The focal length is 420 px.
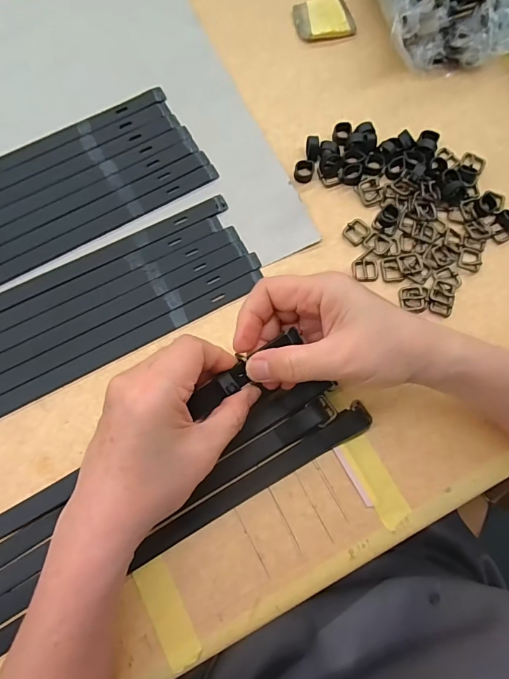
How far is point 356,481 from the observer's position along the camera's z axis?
316 mm

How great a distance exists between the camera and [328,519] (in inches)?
12.17

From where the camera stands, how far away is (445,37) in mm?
407

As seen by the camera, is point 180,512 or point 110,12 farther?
point 110,12

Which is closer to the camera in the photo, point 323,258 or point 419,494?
point 419,494

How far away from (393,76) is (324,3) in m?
0.107

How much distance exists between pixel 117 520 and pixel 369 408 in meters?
0.205

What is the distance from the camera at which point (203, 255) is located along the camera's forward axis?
0.361 m

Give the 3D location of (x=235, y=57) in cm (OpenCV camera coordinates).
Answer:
(-1.9, -28.0, 42.0)

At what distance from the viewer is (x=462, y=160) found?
0.400m

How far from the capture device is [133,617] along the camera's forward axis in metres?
0.285

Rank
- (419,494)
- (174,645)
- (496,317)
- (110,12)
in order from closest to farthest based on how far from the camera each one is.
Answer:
(174,645) → (419,494) → (496,317) → (110,12)

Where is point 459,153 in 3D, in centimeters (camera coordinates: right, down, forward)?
(19.7, -17.7, 40.3)

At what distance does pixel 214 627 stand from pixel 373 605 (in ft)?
0.406

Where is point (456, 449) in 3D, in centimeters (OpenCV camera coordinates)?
(15.9, 8.7, 32.6)

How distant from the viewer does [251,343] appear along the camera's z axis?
0.901 ft

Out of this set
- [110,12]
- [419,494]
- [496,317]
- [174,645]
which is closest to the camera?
[174,645]

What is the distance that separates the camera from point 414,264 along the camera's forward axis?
0.367m

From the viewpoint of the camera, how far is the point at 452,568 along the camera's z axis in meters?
0.425

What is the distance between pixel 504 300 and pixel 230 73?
338mm

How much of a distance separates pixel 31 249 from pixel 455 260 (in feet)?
1.226

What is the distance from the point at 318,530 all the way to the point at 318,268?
0.701 feet

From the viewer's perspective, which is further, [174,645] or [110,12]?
[110,12]
